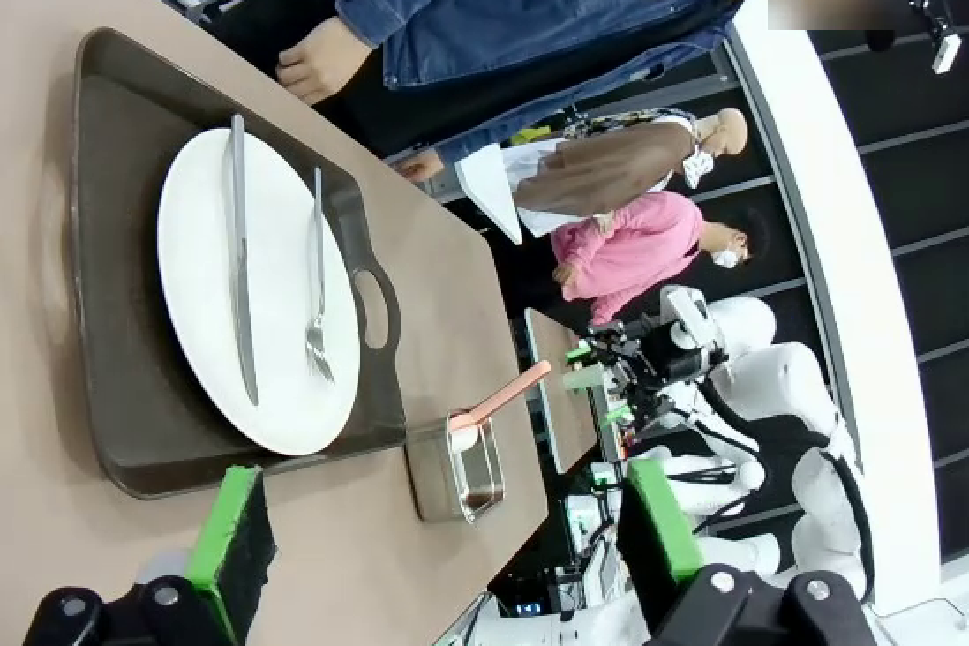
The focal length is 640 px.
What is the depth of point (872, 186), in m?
3.66
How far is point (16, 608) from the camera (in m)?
0.23
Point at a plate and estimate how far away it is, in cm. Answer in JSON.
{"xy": [302, 410], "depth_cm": 48.2}
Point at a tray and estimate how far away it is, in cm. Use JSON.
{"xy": [165, 442], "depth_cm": 35.6}
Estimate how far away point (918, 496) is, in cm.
335.7
